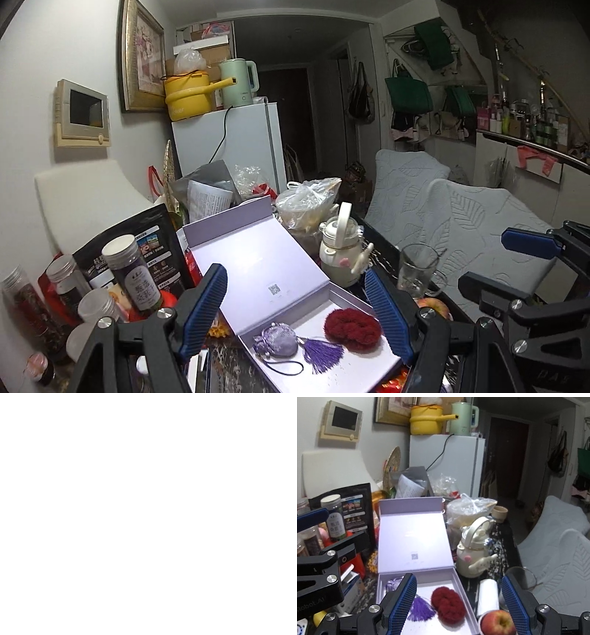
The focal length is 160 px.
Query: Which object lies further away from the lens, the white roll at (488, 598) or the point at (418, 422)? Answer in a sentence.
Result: Between the white roll at (488, 598) and the point at (418, 422), the one lying at greater depth is the point at (418, 422).
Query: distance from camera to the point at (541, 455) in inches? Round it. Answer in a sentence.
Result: The point at (541, 455) sits 104 inches from the camera.
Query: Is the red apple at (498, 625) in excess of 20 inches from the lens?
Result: No.
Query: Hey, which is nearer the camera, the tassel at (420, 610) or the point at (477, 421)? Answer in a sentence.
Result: Of the two, the tassel at (420, 610) and the point at (477, 421), the one nearest the camera is the tassel at (420, 610).
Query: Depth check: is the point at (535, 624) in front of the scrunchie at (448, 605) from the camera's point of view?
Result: Yes.
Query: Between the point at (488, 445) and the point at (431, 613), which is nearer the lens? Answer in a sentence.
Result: Of the point at (431, 613) and the point at (488, 445), the lower depth value goes to the point at (431, 613).
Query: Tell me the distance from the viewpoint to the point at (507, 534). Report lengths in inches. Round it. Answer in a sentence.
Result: In camera coordinates, the point at (507, 534) has a depth of 30 inches.
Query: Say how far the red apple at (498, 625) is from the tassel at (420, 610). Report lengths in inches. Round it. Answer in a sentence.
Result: The straight-line distance between the red apple at (498, 625) and the tassel at (420, 610) is 8 inches.
